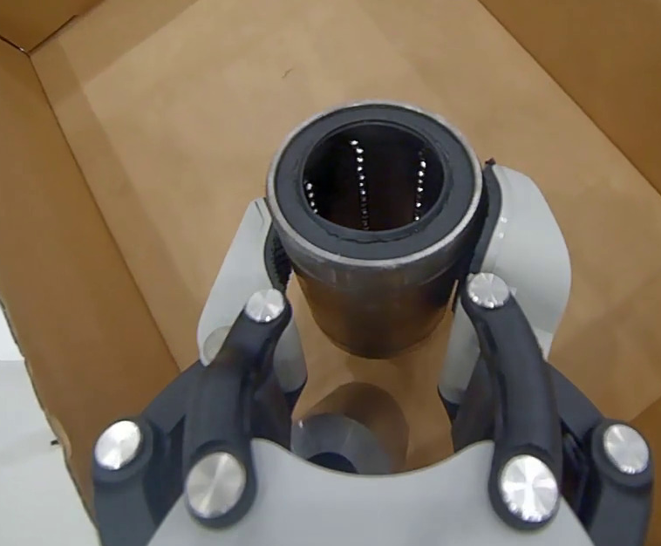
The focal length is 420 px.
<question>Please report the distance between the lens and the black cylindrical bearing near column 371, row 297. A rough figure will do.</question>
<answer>4in</answer>
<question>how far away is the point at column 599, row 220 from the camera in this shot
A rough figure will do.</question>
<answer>6in</answer>
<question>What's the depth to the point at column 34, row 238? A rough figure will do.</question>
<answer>6in</answer>
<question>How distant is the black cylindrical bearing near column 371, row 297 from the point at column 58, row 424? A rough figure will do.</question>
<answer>4in</answer>
